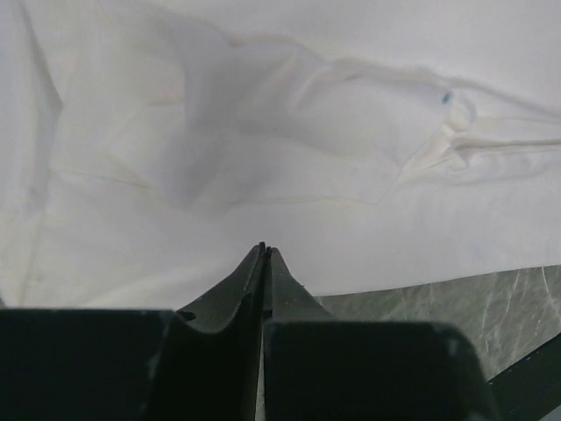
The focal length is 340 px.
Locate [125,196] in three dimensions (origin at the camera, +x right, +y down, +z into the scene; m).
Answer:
(-0.088, -0.009, 0.197)

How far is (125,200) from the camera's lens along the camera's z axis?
0.197 meters

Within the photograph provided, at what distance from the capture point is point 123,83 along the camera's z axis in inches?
6.98

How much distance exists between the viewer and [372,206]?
0.249 metres

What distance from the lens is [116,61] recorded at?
0.569ft

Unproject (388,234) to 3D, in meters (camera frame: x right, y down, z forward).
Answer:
(0.084, 0.017, 0.262)

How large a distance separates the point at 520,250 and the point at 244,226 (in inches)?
10.35

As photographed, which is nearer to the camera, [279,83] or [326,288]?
[279,83]

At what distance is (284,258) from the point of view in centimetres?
24.2

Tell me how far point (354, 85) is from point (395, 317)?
19.5 cm

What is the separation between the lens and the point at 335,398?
29mm

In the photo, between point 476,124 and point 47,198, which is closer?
point 47,198

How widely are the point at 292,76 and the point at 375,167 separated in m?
0.085

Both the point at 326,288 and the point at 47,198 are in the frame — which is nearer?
the point at 47,198

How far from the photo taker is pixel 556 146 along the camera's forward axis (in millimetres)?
284

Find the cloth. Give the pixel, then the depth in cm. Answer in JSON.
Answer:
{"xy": [264, 217], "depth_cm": 22.7}

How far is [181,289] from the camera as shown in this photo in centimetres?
22.6

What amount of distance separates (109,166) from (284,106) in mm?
106
